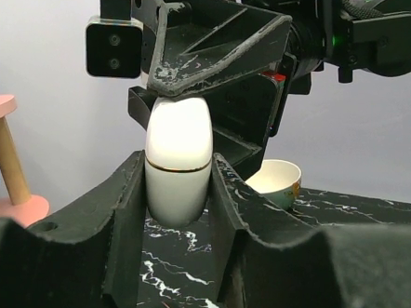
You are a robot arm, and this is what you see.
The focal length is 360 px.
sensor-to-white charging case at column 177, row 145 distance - 11.1 cm
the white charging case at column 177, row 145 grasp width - 2.1 cm
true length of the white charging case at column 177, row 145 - 4.2 cm
